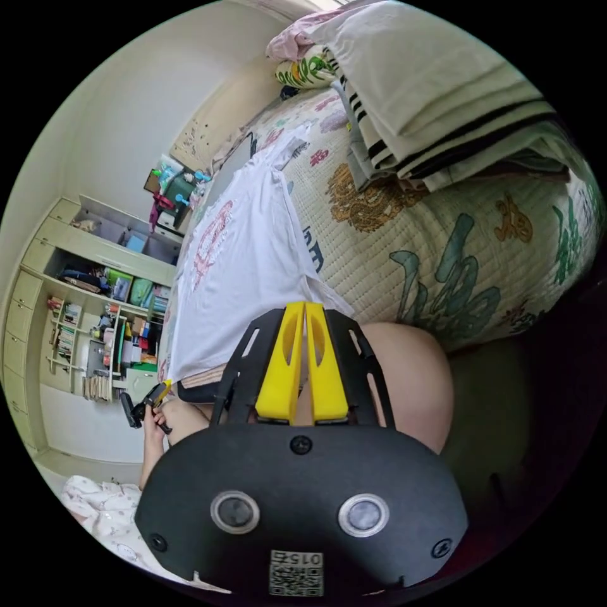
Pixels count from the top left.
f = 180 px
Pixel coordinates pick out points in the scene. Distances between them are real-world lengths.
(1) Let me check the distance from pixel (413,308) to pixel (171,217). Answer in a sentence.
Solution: The distance separating pixel (413,308) and pixel (171,217) is roughly 336.6 cm.
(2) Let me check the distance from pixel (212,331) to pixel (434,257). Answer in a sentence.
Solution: The distance separating pixel (212,331) and pixel (434,257) is roughly 50.6 cm.
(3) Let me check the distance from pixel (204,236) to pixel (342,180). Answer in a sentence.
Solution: The distance separating pixel (204,236) and pixel (342,180) is roughly 73.9 cm.
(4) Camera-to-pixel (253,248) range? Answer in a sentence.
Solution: The camera sees pixel (253,248) at a depth of 41.1 cm.
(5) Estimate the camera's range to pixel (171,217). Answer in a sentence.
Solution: The z-distance from the camera to pixel (171,217) is 218.9 cm.
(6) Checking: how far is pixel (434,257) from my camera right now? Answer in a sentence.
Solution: The depth of pixel (434,257) is 19.1 cm.
